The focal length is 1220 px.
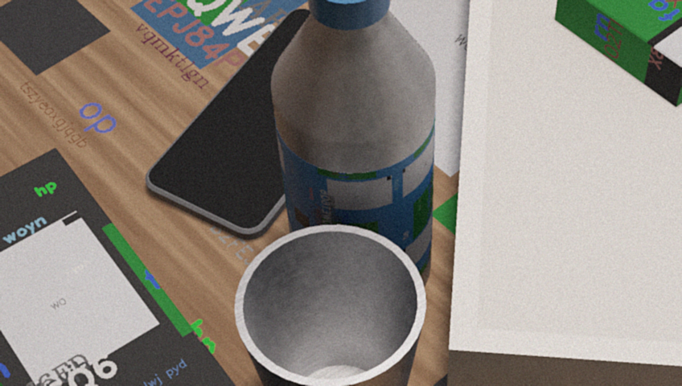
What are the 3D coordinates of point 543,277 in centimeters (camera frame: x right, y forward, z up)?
(9.3, 55.9, -3.9)

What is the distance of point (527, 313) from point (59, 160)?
0.716 feet

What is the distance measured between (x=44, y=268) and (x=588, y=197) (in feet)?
0.848

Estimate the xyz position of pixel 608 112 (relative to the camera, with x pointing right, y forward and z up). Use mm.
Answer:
(136, 619, 41)

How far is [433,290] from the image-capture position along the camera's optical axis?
1.840ft

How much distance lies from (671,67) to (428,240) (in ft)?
0.539

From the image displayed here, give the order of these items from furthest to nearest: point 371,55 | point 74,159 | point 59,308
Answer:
point 74,159 > point 59,308 > point 371,55

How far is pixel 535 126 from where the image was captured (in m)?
0.615

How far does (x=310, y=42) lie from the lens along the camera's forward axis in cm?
44.6

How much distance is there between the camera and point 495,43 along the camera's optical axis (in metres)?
0.652

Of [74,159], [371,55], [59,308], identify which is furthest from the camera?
[74,159]

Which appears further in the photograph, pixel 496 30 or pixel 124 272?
pixel 496 30

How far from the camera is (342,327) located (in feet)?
1.690

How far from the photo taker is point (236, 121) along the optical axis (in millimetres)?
619

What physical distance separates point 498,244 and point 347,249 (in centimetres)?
11.7

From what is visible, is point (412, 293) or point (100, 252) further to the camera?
point (100, 252)

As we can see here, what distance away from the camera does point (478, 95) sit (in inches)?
20.98

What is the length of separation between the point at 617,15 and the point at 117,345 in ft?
1.019

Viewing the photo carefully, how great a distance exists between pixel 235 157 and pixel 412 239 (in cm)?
12.6

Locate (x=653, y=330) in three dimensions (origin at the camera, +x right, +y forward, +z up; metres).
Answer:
(0.139, 0.539, -0.061)

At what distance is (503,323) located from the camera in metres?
0.545

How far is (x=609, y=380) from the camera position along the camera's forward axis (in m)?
0.461
